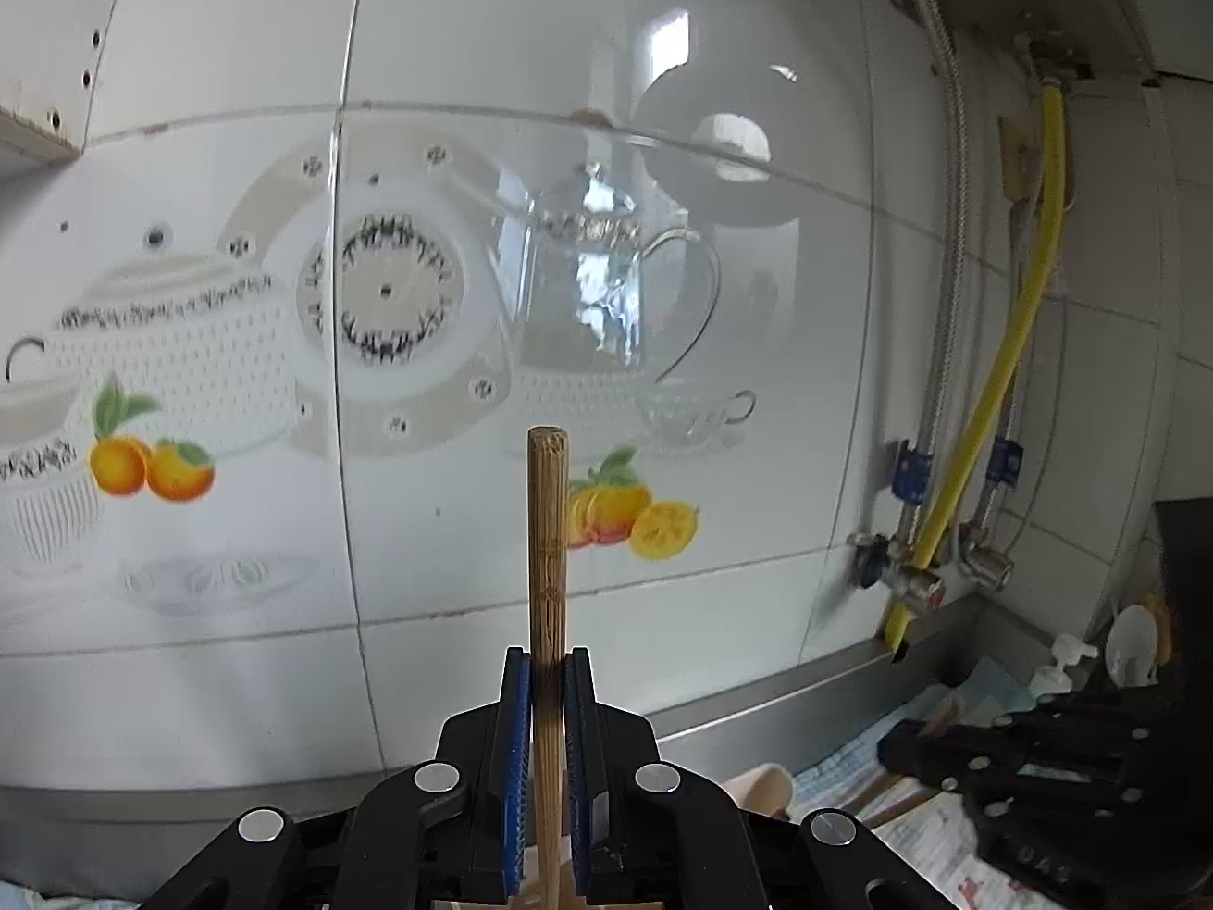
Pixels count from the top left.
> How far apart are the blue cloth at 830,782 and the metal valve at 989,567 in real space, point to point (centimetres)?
Roughly 24.4 cm
